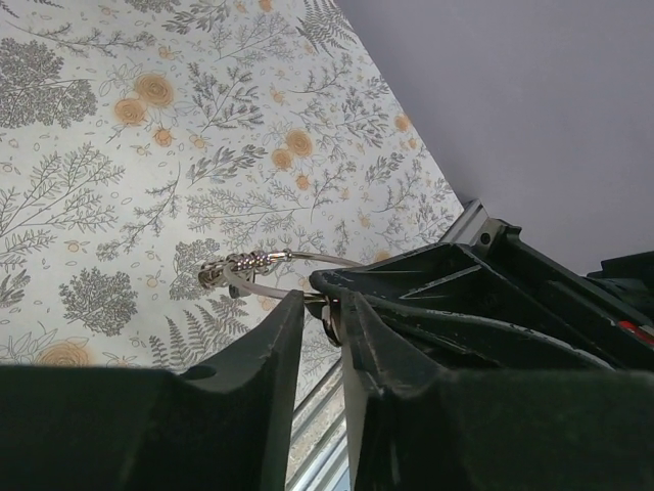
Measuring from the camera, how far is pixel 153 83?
427mm

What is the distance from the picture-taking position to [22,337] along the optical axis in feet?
1.018

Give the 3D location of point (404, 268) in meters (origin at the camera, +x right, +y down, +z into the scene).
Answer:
(0.036, 0.009, 0.193)

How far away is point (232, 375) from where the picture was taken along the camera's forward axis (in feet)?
0.234

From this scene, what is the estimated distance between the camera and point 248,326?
0.422 m

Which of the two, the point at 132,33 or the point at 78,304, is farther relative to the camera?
the point at 132,33

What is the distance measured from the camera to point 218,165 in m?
0.448

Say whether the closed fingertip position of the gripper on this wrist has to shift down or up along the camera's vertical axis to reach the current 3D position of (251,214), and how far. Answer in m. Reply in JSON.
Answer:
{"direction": "up", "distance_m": 0.060}

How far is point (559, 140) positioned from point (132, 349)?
2.129 ft

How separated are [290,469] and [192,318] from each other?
18.7 cm

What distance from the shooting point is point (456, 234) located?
0.680 meters

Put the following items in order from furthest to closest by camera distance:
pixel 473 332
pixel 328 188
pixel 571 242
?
pixel 571 242, pixel 328 188, pixel 473 332

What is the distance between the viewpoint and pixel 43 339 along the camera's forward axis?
317mm

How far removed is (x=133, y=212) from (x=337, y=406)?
30.6 cm

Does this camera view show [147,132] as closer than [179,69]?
Yes

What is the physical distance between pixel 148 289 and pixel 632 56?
0.648 m

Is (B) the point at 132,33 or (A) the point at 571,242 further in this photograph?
(A) the point at 571,242

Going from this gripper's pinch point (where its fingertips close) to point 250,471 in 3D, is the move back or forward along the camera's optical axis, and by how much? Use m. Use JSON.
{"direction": "back", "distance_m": 0.086}

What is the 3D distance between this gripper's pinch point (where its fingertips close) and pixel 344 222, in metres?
0.393

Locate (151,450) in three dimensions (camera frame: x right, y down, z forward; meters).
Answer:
(-0.014, 0.016, 0.031)

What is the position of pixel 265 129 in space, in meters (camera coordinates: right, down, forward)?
(-0.081, -0.152, 0.499)

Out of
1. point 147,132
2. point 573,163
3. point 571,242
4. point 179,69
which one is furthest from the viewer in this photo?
point 571,242

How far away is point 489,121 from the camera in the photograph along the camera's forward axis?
2.164 feet

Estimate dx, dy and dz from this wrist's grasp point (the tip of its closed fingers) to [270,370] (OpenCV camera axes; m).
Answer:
(-0.008, 0.004, -0.073)

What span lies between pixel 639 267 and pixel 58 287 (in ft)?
1.407

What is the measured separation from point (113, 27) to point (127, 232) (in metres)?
0.227

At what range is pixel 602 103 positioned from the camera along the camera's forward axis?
1.823ft
